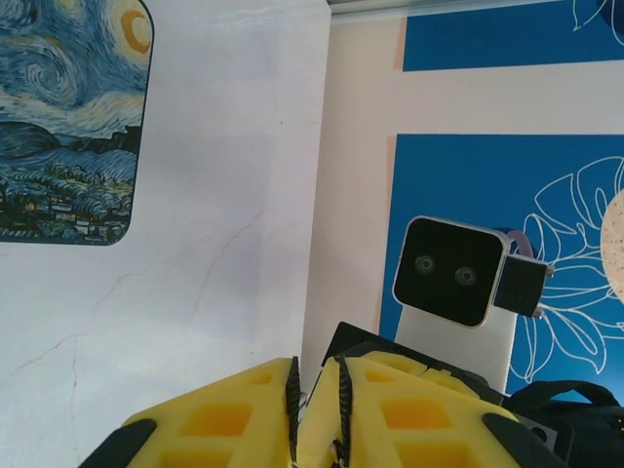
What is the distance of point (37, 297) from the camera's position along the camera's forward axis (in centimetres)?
23.4

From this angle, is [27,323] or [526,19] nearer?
[27,323]

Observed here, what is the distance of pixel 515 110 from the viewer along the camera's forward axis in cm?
62.0

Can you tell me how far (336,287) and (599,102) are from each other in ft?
1.676

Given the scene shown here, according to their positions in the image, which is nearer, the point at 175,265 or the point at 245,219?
the point at 175,265

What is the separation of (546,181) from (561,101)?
0.127 meters

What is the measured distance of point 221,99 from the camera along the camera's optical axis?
0.397 m

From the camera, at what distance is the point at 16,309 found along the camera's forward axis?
0.731ft

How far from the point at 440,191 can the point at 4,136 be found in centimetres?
61.4

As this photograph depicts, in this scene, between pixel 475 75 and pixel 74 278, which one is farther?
pixel 475 75

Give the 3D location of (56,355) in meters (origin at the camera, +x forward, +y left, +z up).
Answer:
(0.249, 0.168, -0.080)

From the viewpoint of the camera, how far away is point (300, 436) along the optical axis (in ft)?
0.359

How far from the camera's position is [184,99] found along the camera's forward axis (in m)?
0.345

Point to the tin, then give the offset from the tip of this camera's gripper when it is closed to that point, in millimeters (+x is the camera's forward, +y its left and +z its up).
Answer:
(68, 127), offset (73, 108, 81)

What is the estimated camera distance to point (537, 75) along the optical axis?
610 mm

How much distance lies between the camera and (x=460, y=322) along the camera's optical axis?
0.543 feet

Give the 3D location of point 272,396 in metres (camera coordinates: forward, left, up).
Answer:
(0.070, 0.007, -0.030)

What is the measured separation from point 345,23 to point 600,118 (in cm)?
45.8
